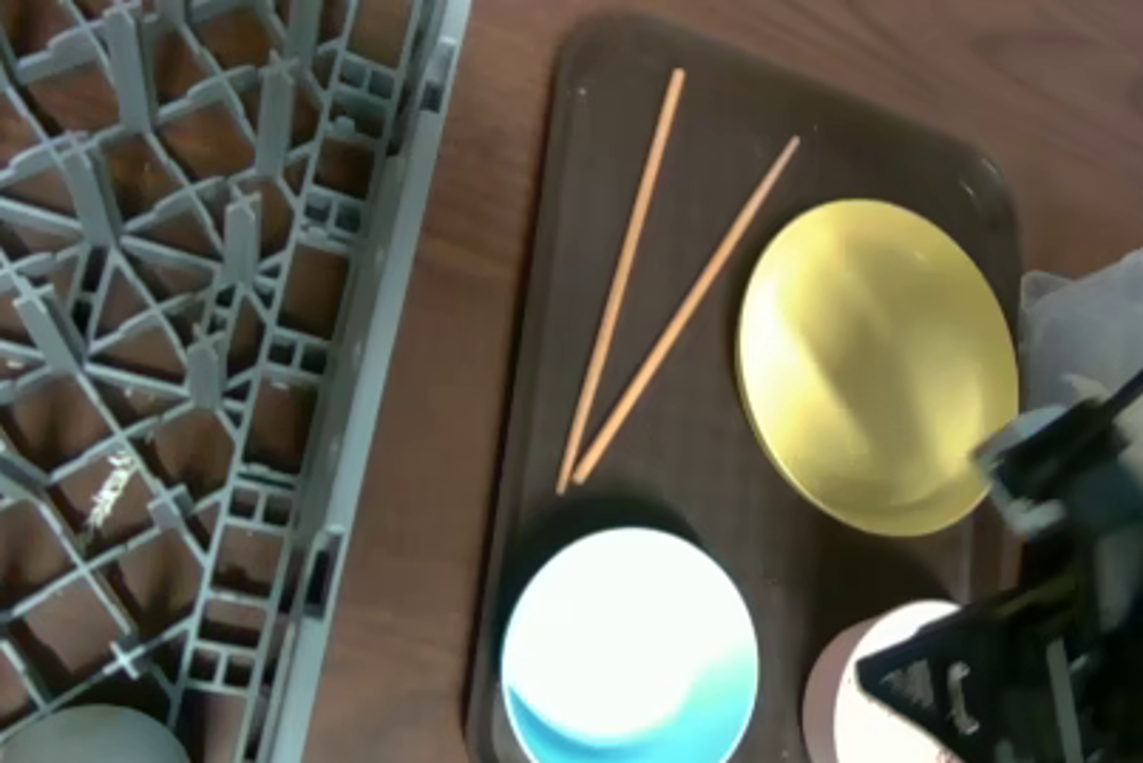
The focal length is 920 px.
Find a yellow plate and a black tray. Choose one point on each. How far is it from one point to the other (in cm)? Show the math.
Yellow plate: at (877, 378), depth ≈ 52.0 cm
Black tray: at (690, 480), depth ≈ 47.3 cm
Gap across the image ≈ 12.6 cm
Depth gap = 52.0 - 47.3 = 4.7 cm
Straight-line distance = √(gap across the image² + depth gap²) = √(12.6² + 4.7²) = 13.4 cm
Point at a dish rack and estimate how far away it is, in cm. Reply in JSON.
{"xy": [46, 211], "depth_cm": 37.0}
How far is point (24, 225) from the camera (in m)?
0.367
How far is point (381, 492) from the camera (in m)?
0.419
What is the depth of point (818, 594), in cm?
49.3
